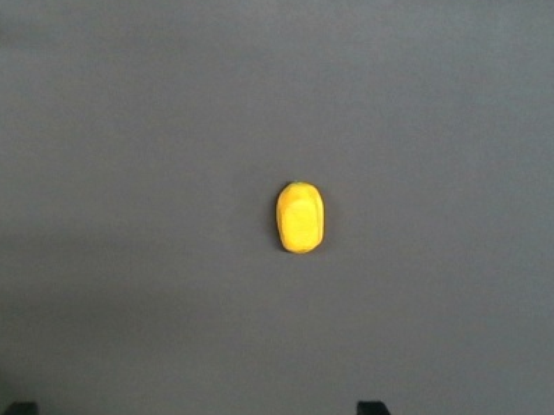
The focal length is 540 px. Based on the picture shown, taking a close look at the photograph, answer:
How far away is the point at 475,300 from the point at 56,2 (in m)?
0.589

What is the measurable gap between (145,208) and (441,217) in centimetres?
34.4

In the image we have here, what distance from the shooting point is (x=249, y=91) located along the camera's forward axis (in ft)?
1.932

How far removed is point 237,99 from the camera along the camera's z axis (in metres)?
0.589

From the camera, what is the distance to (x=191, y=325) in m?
0.643

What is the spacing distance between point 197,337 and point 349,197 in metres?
0.249

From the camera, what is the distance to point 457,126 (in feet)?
2.053

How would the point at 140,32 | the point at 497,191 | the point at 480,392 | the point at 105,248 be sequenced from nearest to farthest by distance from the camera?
the point at 140,32
the point at 105,248
the point at 497,191
the point at 480,392

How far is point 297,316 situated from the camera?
0.656m

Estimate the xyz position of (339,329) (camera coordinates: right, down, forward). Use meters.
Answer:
(0.076, 0.151, 0.667)

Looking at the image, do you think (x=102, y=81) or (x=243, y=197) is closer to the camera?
(x=102, y=81)

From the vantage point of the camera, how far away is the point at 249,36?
0.576m

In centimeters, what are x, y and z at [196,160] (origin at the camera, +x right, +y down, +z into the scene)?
(-9.1, -5.2, 59.9)

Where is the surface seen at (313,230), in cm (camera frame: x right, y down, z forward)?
(3.8, 2.5, 59.2)

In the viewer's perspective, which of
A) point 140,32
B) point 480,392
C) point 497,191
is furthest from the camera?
point 480,392

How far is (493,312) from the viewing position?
68.6cm

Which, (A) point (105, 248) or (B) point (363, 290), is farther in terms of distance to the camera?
(B) point (363, 290)

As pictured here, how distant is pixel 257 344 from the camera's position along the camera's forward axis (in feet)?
2.163

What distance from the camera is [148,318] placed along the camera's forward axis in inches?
24.97

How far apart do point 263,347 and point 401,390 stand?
7.48 inches

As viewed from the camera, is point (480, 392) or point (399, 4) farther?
point (480, 392)

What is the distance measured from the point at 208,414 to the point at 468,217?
1.315 ft

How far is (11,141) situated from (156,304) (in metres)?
0.249
